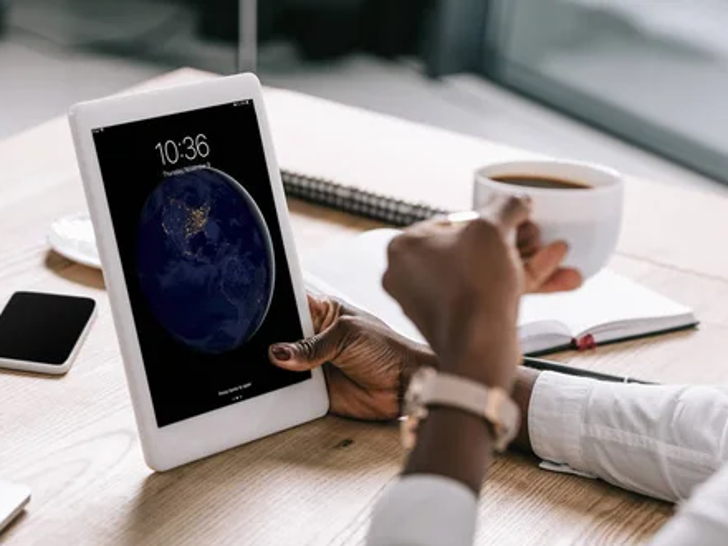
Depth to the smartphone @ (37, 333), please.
In this image, the depth of the smartphone @ (37, 333) is roughly 1.278 m.
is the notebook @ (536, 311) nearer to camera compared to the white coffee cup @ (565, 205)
no
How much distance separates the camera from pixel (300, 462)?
Pixel (300, 462) appears at a camera distance of 1.175 m.
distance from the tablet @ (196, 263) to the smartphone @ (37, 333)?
Between the tablet @ (196, 263) and the smartphone @ (37, 333), the distance is 0.162 m.
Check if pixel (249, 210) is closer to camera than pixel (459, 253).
no
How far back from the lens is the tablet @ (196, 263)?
In camera coordinates, the tablet @ (196, 263) has a depth of 1.167 m.
